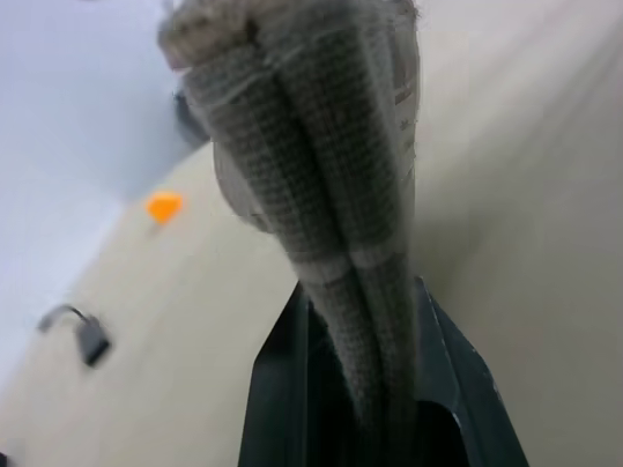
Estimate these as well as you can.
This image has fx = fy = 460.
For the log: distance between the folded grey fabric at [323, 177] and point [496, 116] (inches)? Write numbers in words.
ten inches
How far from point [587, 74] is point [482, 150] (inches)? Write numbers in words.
three inches
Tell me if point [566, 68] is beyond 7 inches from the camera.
yes
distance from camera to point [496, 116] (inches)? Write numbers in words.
eleven inches
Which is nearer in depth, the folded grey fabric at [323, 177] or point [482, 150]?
the folded grey fabric at [323, 177]
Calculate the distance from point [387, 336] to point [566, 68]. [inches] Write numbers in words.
ten inches
